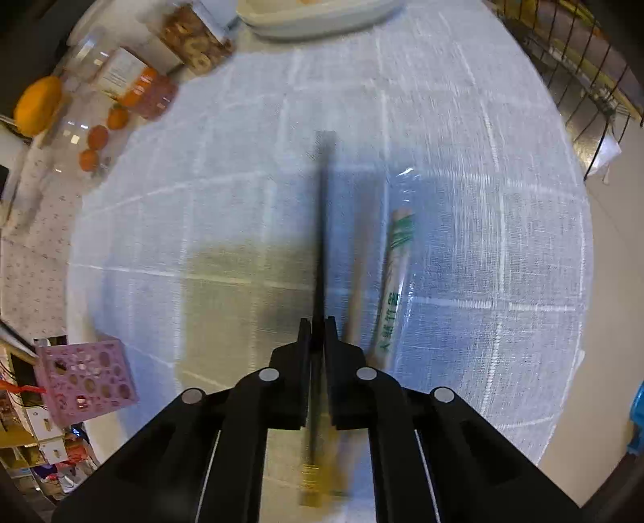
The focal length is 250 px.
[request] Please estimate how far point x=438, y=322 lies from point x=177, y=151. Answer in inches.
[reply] 9.6 inches.
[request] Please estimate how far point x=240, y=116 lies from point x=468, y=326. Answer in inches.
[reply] 8.4 inches.
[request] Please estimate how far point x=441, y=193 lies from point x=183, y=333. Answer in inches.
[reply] 7.7 inches.
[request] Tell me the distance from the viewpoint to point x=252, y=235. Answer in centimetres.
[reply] 15.0 centimetres.
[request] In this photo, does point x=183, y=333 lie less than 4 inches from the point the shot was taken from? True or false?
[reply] False.
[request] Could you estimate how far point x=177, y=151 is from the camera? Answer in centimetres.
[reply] 18.2 centimetres.
